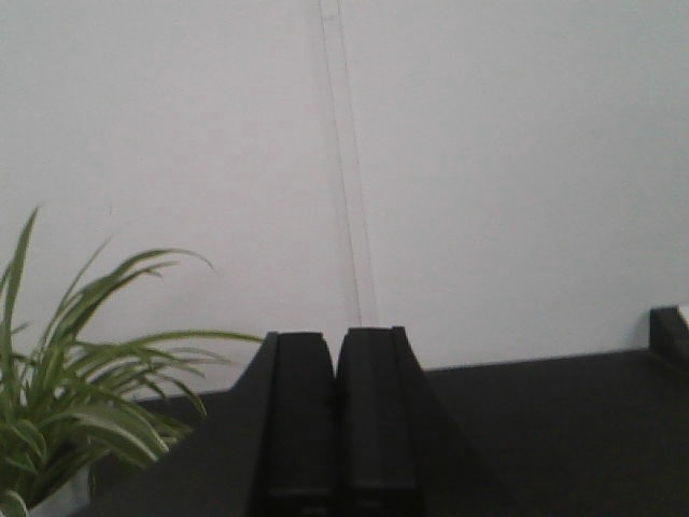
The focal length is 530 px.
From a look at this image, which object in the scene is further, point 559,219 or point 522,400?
point 559,219

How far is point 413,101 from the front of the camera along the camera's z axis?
76.3 centimetres

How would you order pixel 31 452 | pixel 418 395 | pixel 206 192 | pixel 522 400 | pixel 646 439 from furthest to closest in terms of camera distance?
pixel 206 192 > pixel 522 400 > pixel 646 439 > pixel 31 452 > pixel 418 395

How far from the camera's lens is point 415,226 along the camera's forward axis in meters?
0.802

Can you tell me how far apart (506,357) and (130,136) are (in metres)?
0.666

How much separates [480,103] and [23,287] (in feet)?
2.442

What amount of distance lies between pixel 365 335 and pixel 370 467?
0.036 metres

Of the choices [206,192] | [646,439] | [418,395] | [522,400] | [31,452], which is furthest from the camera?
[206,192]

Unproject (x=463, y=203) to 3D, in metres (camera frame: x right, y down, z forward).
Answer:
(0.198, -0.051, 0.794)

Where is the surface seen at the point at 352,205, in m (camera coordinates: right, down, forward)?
(0.032, -0.048, 0.794)

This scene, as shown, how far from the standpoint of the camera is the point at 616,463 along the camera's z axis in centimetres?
58.6

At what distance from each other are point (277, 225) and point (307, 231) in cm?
4.6

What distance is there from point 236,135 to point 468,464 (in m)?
0.739

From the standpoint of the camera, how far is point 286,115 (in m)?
0.768

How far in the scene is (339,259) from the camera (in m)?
0.813

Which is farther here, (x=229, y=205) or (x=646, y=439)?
(x=229, y=205)

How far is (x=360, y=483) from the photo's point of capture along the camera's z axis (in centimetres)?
7.5

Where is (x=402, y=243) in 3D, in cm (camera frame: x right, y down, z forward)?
(10.8, 1.1, 80.8)

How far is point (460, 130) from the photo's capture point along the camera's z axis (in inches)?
30.35

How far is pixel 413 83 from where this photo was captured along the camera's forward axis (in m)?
0.758

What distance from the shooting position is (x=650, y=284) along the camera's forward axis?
32.25 inches

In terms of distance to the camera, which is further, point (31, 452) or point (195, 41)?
point (195, 41)

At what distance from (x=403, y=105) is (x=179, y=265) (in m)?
0.414
